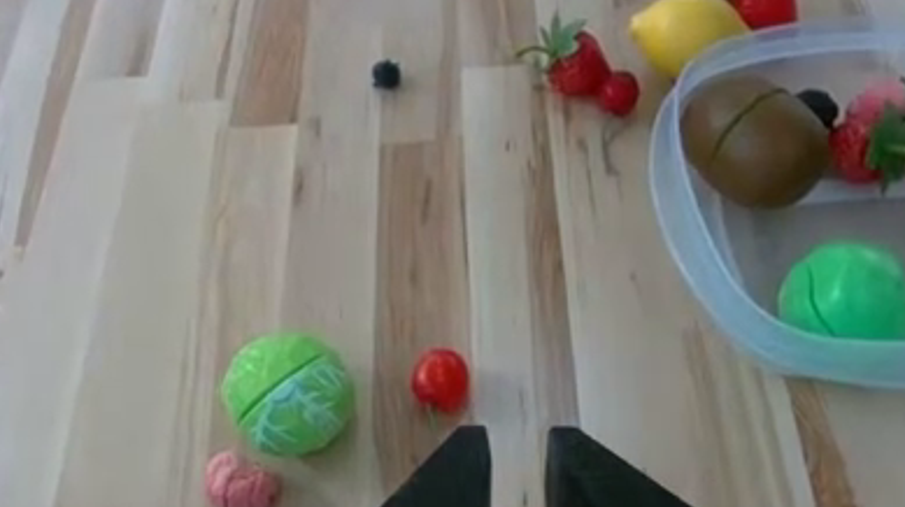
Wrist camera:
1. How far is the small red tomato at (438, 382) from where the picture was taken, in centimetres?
31.1 cm.
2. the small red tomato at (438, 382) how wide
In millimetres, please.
24 mm.
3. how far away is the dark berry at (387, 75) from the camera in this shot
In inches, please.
15.6 in.
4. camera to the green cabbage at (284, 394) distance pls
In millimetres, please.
291 mm.
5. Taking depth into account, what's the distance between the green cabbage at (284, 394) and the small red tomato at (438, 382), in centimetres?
6.2 cm.
